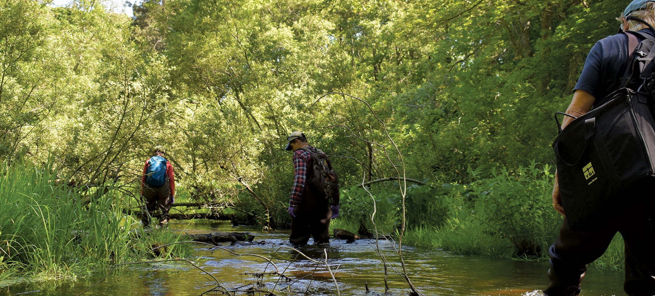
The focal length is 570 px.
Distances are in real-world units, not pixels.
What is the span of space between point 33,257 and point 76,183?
2758 millimetres

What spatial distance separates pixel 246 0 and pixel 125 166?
44.4 feet

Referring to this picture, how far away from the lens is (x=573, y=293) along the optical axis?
3601 millimetres

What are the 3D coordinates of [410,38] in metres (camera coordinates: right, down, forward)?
(3.01, -3.98, 20.89)

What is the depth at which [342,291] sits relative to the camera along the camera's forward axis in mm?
5138

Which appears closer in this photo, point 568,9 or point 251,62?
point 568,9

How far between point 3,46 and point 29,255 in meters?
12.4

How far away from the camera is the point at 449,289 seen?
5.18 meters

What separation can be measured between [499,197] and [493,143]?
5.14m

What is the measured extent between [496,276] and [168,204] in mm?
8259

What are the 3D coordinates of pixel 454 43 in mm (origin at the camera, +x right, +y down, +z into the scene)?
(4341, -3565, 19655)

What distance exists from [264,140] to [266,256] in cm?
864

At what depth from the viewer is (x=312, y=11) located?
51.1ft

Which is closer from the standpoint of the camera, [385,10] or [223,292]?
[223,292]

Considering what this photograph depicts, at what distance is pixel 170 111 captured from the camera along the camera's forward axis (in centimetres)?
1482

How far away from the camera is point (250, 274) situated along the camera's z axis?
229 inches

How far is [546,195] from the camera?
7.74 metres

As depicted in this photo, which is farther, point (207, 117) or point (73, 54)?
point (73, 54)

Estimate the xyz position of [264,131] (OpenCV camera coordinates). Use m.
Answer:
(-1.82, -0.48, 16.59)

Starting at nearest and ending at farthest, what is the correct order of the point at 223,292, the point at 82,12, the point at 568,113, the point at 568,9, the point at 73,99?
the point at 568,113 < the point at 223,292 < the point at 568,9 < the point at 73,99 < the point at 82,12

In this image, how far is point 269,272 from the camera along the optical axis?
6.06 m

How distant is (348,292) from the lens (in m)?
5.04

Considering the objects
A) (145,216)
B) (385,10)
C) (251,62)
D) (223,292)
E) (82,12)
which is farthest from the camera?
(82,12)
